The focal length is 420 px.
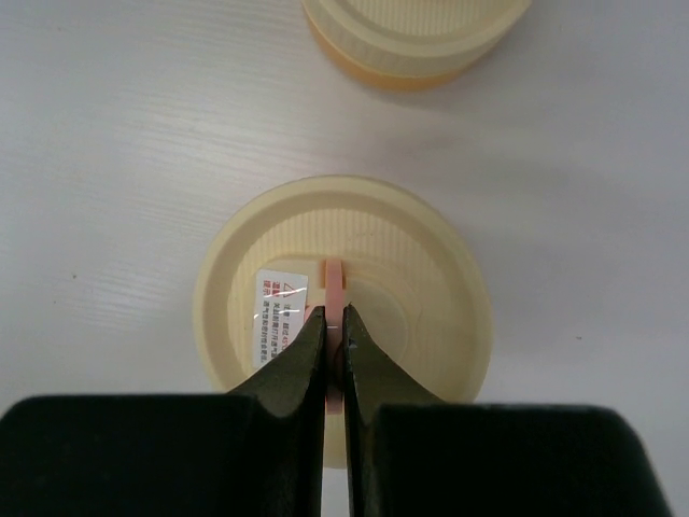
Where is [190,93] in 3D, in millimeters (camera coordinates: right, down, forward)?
(-89, -98, 243)

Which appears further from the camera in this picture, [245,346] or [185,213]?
[185,213]

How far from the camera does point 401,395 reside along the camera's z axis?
7.9 cm

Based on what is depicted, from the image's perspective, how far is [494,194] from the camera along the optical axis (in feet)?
0.83

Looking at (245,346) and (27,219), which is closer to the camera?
(245,346)

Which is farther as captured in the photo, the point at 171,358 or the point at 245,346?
the point at 171,358

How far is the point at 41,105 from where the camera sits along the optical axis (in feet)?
0.80

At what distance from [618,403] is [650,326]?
5.4 cm

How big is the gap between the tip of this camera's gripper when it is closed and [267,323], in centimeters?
2.7

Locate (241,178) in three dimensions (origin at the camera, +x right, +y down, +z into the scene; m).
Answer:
(-0.061, -0.050, 0.250)

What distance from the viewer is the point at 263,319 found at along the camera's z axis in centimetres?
15.9

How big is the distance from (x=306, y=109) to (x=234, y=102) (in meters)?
0.04

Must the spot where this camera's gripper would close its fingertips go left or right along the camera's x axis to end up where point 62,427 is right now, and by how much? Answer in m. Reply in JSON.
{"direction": "left", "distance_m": 0.019}

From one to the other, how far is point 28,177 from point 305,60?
0.584ft

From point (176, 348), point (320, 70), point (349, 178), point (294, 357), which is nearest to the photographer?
point (294, 357)

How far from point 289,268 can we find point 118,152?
6.28 inches

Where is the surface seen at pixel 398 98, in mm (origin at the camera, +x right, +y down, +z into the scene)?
(32, -95, 245)

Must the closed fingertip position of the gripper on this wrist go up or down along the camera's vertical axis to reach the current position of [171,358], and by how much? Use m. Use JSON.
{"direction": "down", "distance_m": 0.040}

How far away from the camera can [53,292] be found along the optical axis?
0.26 m

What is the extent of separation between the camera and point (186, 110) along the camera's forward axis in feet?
0.80

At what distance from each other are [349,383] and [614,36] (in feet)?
0.88

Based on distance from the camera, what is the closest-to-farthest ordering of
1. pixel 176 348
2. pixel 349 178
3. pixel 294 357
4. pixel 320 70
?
pixel 294 357 < pixel 349 178 < pixel 320 70 < pixel 176 348

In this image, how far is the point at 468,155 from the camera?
0.25 meters

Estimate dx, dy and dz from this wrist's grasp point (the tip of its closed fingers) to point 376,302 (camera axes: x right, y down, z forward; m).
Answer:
(0.015, -0.006, 0.003)

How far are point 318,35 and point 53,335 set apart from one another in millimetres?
241

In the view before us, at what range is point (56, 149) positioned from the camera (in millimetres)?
246

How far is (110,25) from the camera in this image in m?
0.24
